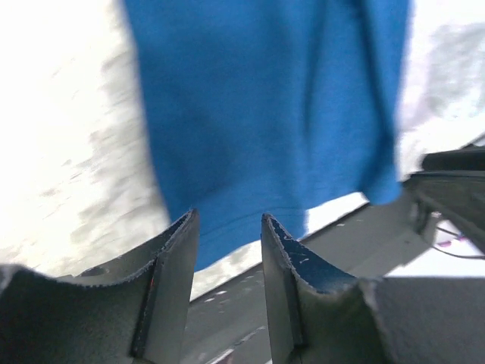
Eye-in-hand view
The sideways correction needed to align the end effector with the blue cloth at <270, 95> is 2.3 cm right.
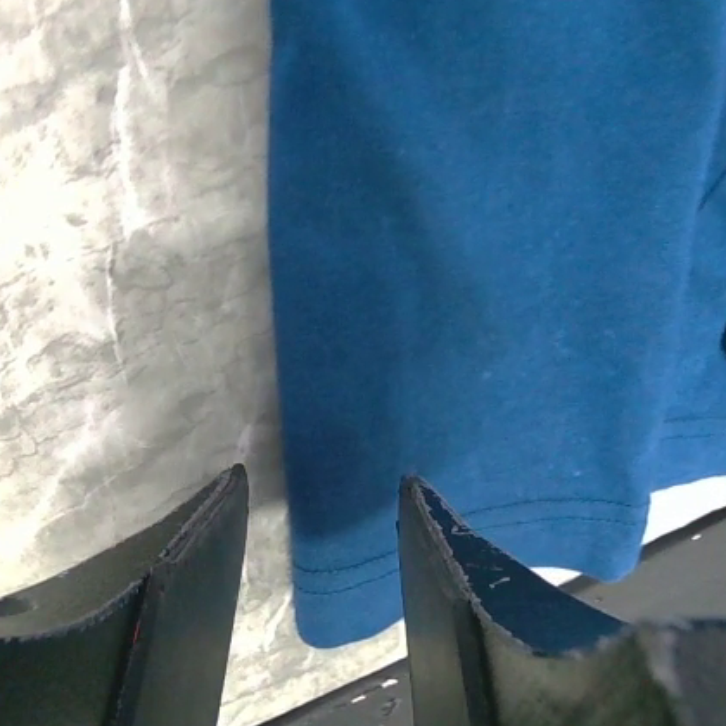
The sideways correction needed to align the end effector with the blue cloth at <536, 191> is 4.6 cm right.
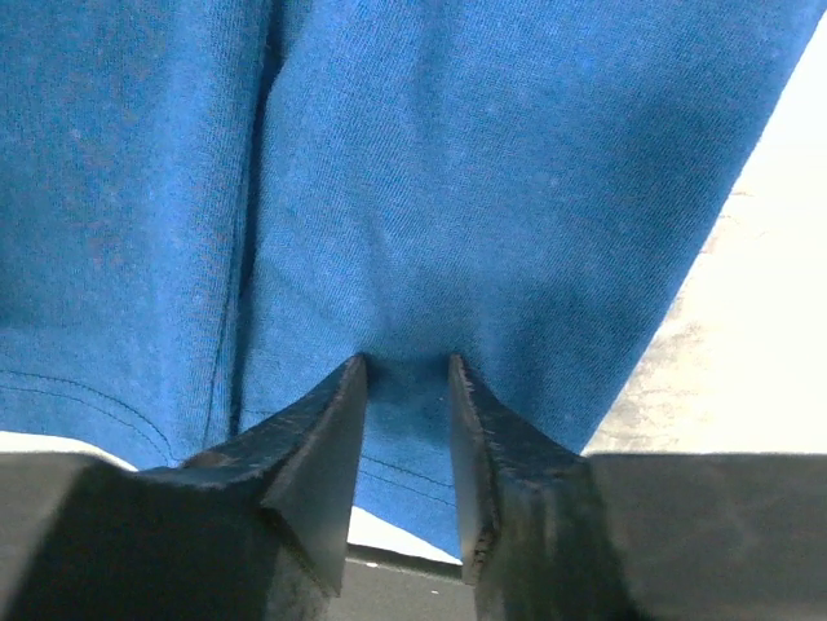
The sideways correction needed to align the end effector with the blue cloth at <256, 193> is 3.8 cm left.
